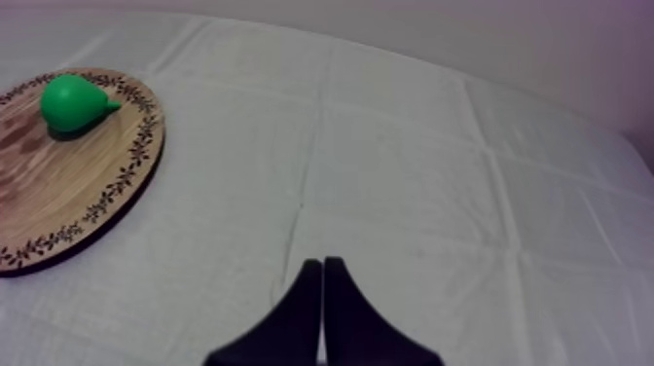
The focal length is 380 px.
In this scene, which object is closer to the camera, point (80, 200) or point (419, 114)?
point (80, 200)

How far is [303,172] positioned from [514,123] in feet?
1.207

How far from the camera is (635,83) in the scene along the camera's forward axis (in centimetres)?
58.3

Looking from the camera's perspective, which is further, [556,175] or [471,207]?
[556,175]

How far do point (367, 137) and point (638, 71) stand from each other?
2.042 feet

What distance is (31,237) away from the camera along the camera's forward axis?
0.238m

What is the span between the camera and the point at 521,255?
361mm

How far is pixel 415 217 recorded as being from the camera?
0.366m

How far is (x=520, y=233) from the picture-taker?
38.3 centimetres

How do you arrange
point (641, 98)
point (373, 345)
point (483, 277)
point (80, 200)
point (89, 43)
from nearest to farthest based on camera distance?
point (373, 345) < point (80, 200) < point (483, 277) < point (89, 43) < point (641, 98)

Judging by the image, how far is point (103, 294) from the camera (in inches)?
9.33

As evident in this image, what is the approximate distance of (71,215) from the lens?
0.864 feet

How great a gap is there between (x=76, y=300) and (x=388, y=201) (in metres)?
0.297

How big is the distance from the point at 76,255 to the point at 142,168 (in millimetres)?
102

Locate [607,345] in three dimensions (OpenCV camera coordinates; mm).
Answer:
(286, 170, 300)

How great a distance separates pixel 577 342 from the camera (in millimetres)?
298

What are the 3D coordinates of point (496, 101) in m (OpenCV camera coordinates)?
(0.263, -0.137, 0.579)

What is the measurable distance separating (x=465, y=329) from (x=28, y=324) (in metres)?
0.353

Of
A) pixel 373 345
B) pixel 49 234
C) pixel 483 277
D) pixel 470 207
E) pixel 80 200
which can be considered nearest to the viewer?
pixel 373 345

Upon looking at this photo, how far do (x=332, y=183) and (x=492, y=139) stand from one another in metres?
0.264

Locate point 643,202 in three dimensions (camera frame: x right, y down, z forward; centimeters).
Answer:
(52.7, 3.2, 49.5)

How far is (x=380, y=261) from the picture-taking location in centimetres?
32.1

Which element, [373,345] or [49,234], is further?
[49,234]
